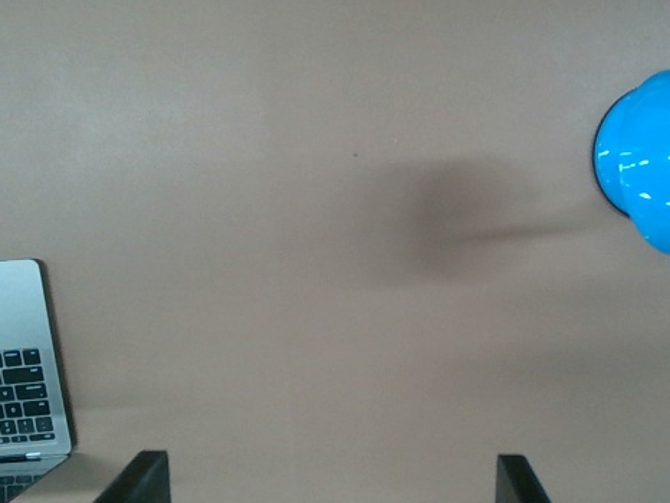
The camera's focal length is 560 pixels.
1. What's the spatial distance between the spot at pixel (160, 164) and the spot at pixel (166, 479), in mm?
They're about 462 millimetres apart.
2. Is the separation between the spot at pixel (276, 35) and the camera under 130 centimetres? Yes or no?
Yes
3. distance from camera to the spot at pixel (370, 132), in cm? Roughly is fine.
Looks like 56 centimetres.
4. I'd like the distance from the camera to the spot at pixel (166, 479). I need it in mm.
Estimated at 155 millimetres.
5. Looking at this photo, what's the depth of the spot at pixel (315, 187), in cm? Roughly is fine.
It's roughly 57 centimetres from the lens.
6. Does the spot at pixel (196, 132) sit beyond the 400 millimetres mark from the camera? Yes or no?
Yes
